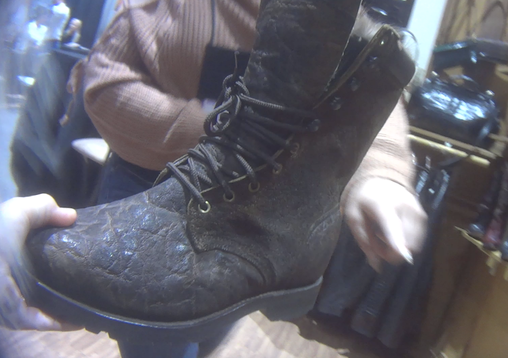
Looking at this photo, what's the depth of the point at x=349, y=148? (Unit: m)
0.526 meters
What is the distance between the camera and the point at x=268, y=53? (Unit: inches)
18.7 inches
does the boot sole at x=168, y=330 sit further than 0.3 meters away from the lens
Yes
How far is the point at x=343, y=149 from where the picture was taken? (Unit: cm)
52.4 centimeters
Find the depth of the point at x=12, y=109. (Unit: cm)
37.2 centimeters
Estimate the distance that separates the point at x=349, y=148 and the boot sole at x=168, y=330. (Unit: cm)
26.9 centimeters
